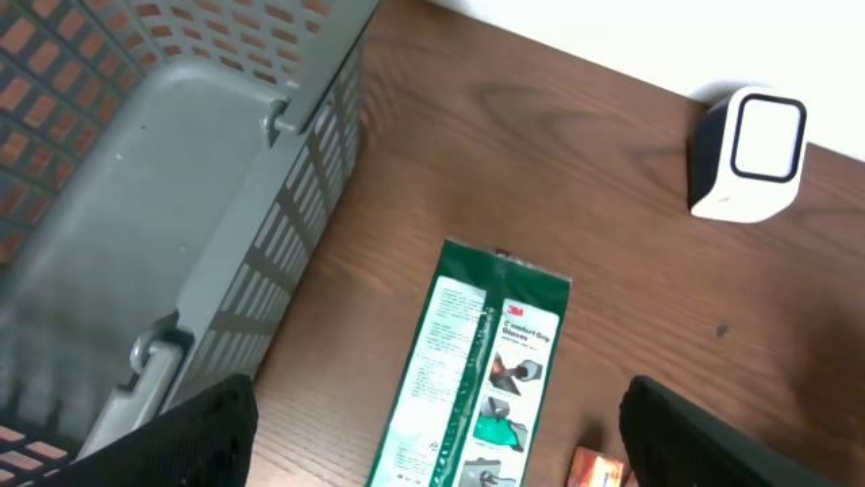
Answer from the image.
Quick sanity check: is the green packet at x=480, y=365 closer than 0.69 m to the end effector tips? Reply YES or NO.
YES
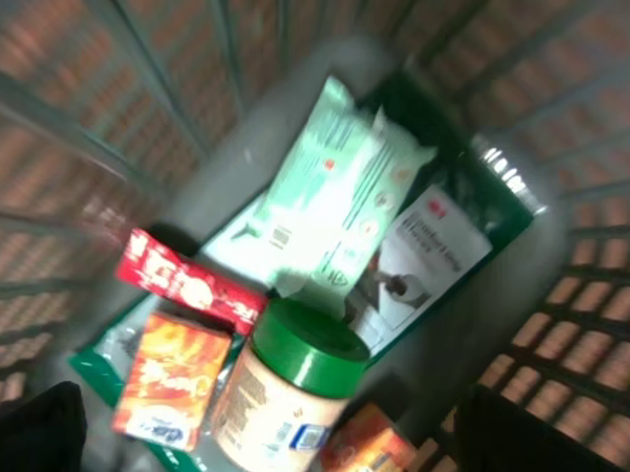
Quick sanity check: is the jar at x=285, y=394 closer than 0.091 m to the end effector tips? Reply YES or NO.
NO
